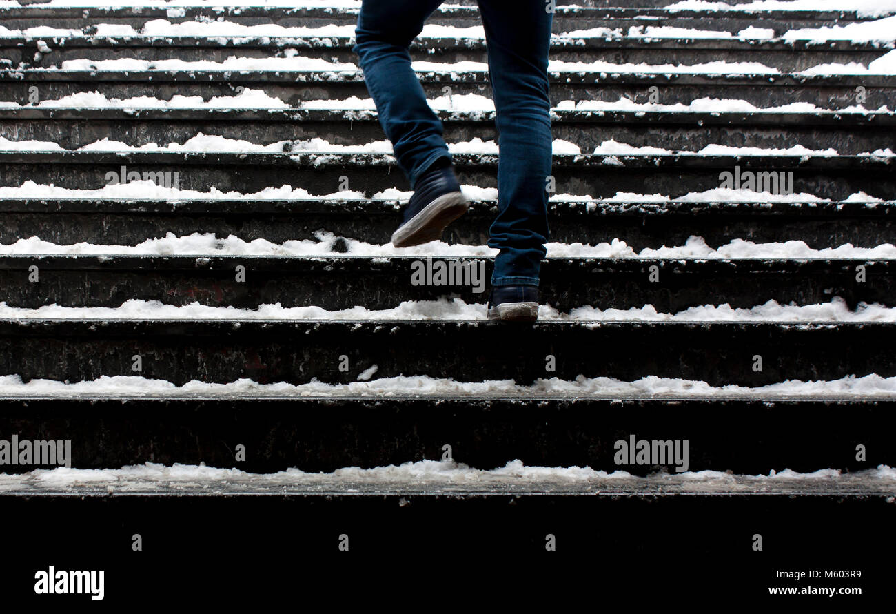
Give me the depth of the rubber shoe sole located at (431, 220). Answer: 4 feet
How far off is the dark sneaker located at (431, 208) from whoever took this picture? Answer: 4 feet
So which is further, the surface at (739, 456) or the surface at (51, 302)? Answer: The surface at (51, 302)
Where along the depth axis is the surface at (1, 371), counting from the camera? Answer: 4 feet
Depth of the surface at (779, 331) from the viewer? Answer: 4 feet
